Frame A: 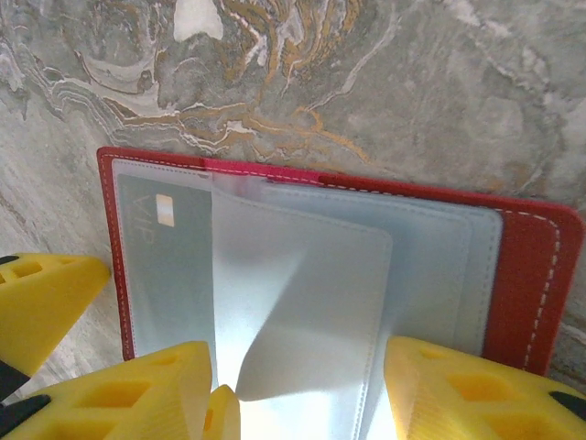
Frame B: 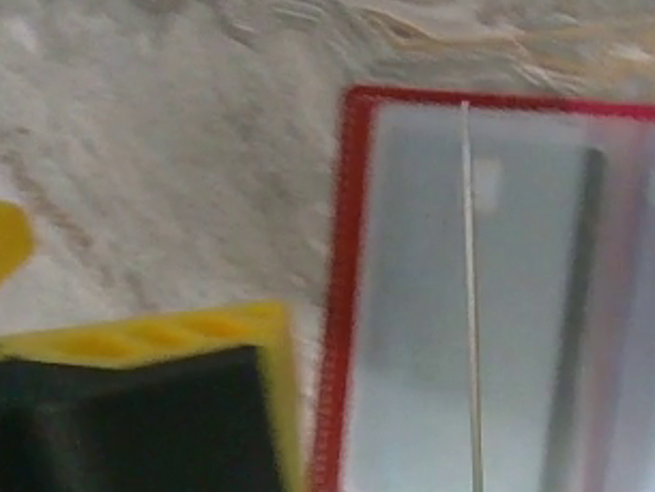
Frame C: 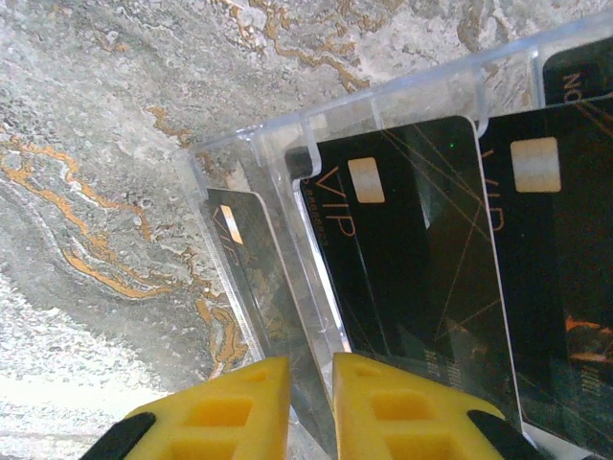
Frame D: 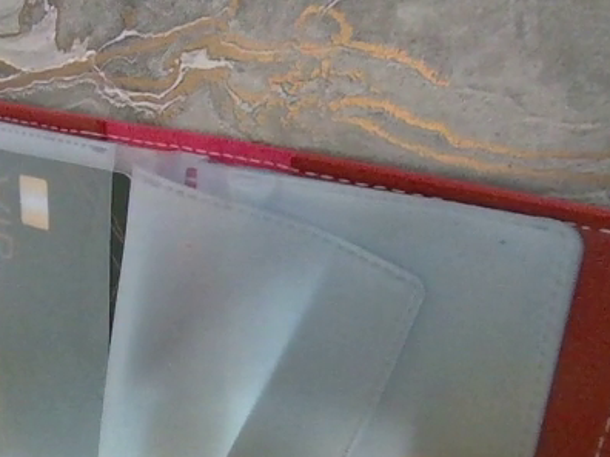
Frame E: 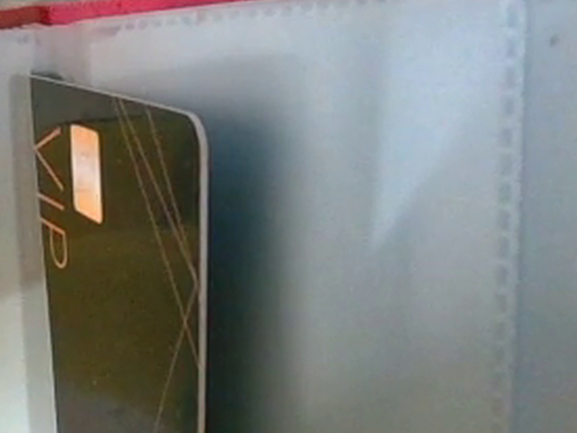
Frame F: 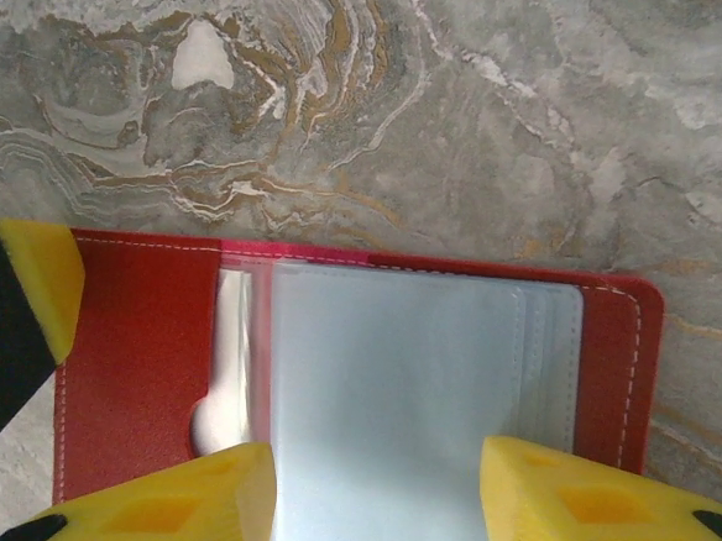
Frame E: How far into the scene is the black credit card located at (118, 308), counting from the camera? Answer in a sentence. It's 9.9 cm away.
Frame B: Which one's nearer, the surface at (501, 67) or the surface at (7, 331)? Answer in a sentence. It's the surface at (501, 67).
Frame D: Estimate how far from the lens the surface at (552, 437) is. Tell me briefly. 9.4 cm, roughly.
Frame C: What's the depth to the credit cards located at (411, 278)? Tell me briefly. 9.1 cm.
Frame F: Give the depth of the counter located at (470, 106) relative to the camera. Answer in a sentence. The counter located at (470, 106) sits about 10.0 cm away.
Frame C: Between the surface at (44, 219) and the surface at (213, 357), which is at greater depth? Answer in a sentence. The surface at (213, 357) lies farther out.
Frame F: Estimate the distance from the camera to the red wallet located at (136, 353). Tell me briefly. 13.8 cm.
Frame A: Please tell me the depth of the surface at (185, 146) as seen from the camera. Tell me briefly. Estimated at 12.6 cm.
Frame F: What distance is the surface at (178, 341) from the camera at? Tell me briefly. Roughly 13.3 cm from the viewpoint.
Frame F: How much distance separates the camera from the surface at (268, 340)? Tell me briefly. About 12.2 cm.
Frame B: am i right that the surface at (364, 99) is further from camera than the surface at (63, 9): No
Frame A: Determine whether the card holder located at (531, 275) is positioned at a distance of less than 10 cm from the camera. Yes
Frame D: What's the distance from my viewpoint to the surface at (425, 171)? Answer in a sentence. It's about 9.6 cm away.
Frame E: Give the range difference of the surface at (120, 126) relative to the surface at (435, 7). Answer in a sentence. The surface at (120, 126) is farther by 2.1 cm.
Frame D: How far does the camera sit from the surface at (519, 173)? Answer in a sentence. It's 9.0 cm away.
